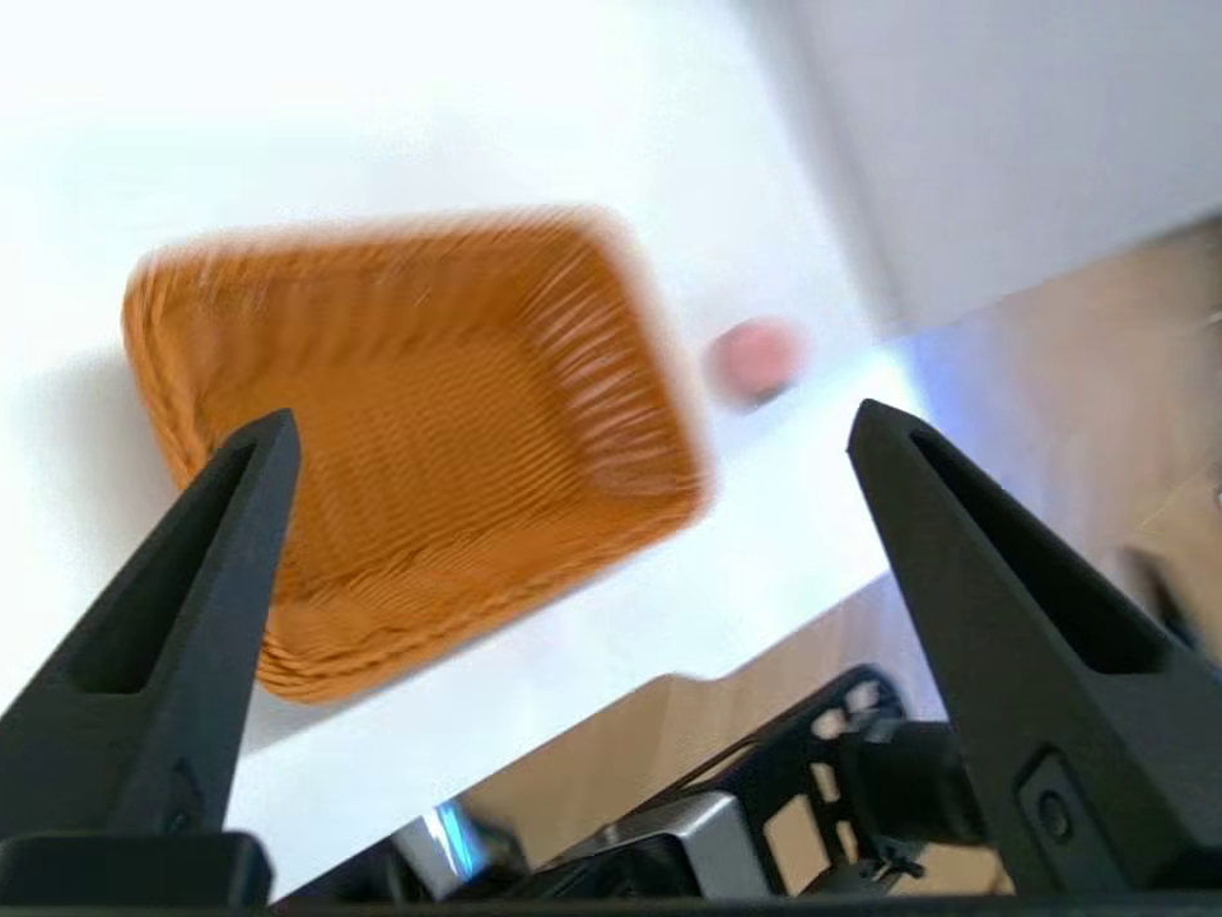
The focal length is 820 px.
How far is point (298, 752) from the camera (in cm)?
41.1
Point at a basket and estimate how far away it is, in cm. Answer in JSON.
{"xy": [442, 339], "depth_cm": 51.1}
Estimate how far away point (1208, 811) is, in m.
0.064
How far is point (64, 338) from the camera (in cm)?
40.0
